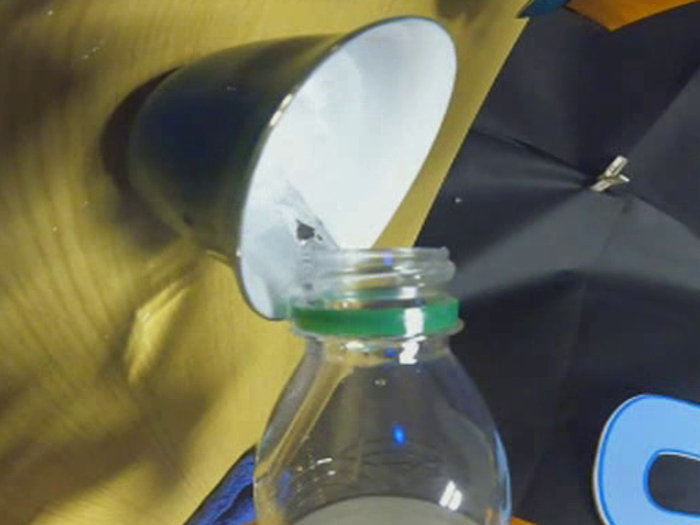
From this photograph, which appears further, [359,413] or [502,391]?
[502,391]

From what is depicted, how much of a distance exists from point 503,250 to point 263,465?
58.6cm

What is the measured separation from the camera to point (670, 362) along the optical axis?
1.545ft

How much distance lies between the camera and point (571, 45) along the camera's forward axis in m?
0.608

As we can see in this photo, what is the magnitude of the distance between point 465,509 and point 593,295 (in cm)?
56.1

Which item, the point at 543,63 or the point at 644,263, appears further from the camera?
the point at 543,63

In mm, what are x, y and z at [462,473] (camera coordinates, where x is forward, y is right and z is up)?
(81, 24, -51)

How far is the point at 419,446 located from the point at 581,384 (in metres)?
0.522

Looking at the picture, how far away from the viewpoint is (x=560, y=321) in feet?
1.775

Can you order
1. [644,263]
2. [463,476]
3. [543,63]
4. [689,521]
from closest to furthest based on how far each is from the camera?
[463,476], [689,521], [644,263], [543,63]

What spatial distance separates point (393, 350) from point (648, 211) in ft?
2.202

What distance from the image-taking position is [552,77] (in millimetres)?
661

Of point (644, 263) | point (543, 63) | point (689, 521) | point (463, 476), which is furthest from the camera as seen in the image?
point (543, 63)

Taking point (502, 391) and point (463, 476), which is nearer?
point (463, 476)

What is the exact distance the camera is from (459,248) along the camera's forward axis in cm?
64.4

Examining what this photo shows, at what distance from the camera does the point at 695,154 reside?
22.21 inches

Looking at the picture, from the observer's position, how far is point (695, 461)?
0.390m

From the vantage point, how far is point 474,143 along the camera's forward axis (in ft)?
2.393

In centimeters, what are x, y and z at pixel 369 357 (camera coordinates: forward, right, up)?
(8.7, 0.4, -2.2)

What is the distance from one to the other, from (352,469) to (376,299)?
0.041m

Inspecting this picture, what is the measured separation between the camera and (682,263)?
518mm

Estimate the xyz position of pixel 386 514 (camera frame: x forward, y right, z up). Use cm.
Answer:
(7.7, 0.7, -5.9)

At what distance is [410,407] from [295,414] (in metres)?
0.026
